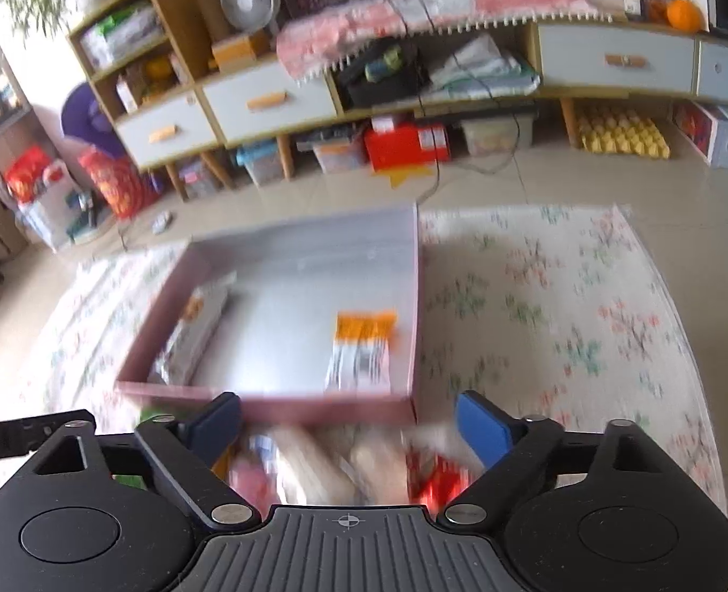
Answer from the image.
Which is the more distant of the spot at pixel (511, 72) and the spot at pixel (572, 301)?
The spot at pixel (511, 72)

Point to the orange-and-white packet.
(363, 355)

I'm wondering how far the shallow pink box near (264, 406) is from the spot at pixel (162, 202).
55.5 inches

